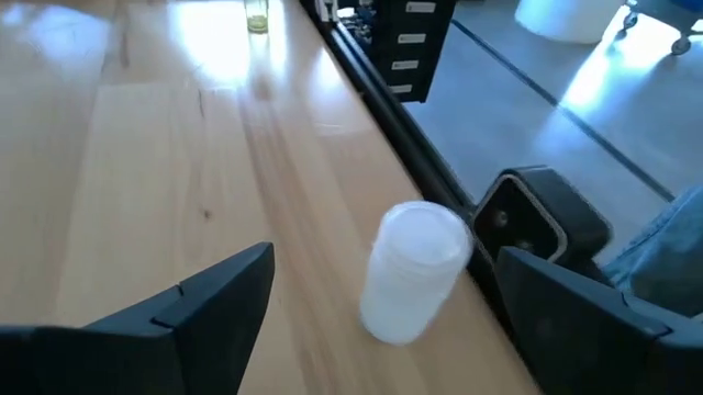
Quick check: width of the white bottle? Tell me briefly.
Width-wise, the white bottle comes in at 3.2 cm.
